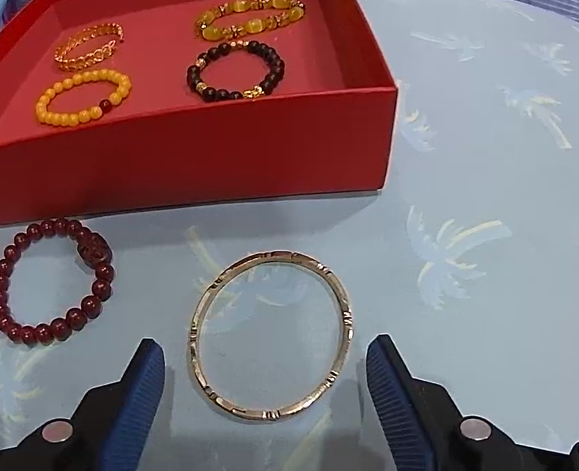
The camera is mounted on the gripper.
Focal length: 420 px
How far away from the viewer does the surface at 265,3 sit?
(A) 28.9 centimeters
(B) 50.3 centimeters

A

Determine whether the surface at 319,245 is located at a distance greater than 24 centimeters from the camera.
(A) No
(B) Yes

A

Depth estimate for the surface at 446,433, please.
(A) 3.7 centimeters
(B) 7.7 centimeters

B

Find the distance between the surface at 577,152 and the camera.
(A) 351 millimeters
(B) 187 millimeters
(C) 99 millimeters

B

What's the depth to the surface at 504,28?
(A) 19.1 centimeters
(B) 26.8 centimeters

B

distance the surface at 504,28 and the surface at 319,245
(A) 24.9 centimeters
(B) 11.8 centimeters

A

